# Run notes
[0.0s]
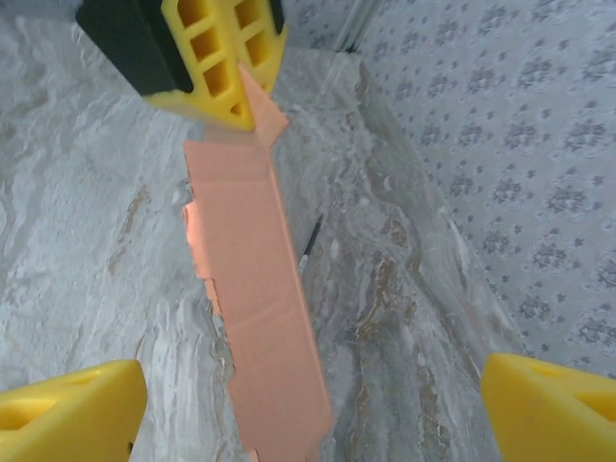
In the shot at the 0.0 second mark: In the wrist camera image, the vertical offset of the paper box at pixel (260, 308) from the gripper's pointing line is 3 mm up.
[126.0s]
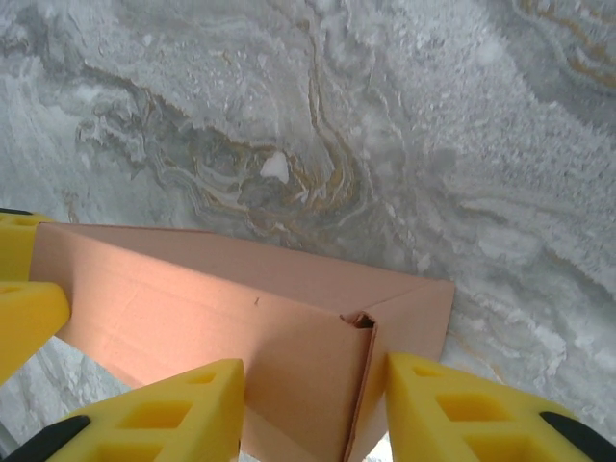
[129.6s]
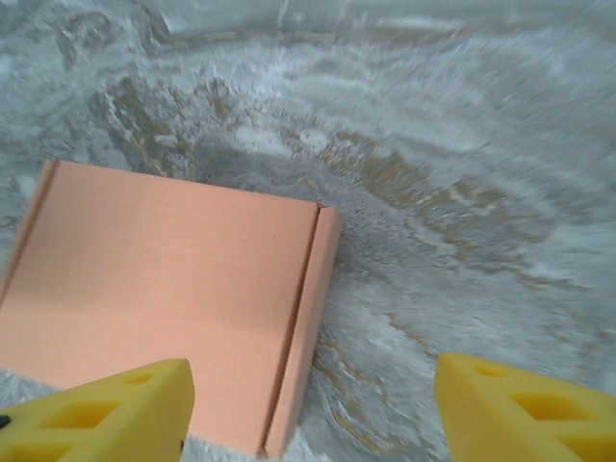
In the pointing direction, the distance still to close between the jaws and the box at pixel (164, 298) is 65 mm.
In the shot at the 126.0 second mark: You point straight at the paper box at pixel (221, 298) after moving 25 mm left and 12 mm up.
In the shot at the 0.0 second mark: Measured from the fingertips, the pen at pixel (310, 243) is 430 mm away.
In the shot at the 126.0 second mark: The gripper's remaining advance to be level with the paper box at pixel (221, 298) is 15 mm.
